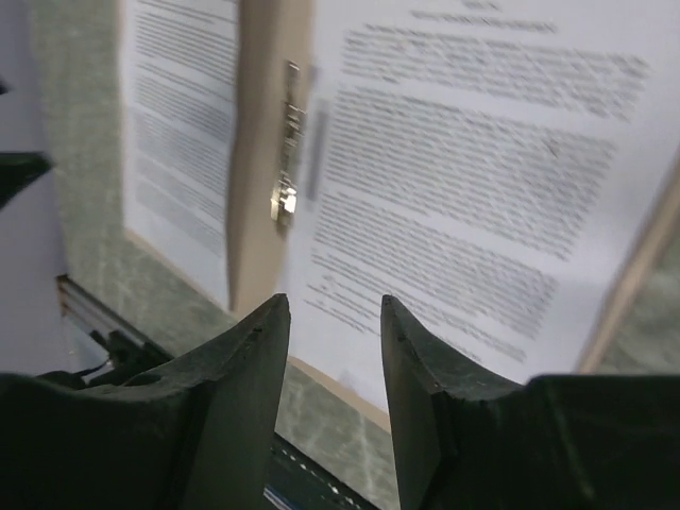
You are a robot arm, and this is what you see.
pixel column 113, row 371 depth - 20.8 inches
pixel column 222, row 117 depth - 13.5 inches
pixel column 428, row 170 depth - 9.6 inches
